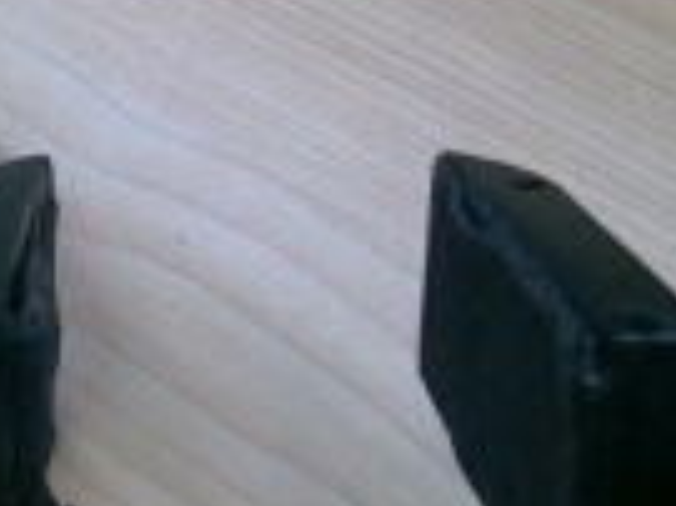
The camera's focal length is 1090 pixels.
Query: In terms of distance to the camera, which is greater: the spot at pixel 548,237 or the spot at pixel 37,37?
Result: the spot at pixel 37,37
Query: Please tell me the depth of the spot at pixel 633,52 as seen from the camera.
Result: 9.1 inches
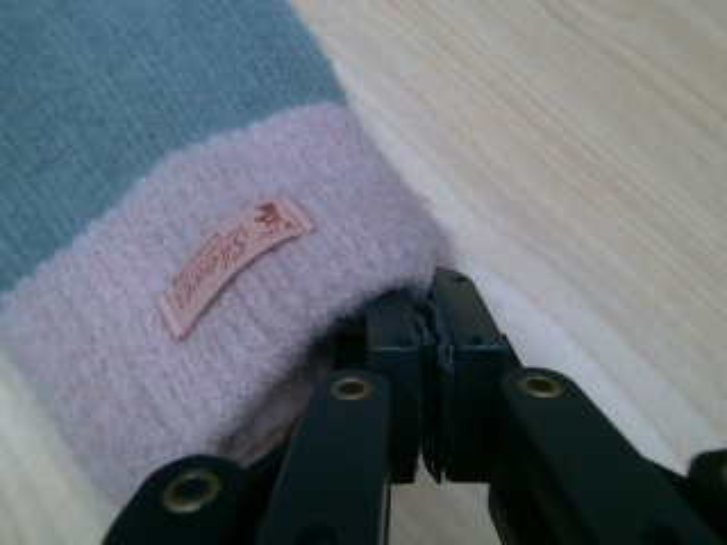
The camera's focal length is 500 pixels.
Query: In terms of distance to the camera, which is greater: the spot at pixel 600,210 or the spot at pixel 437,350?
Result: the spot at pixel 600,210
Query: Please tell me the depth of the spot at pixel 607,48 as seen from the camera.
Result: 6.5 inches
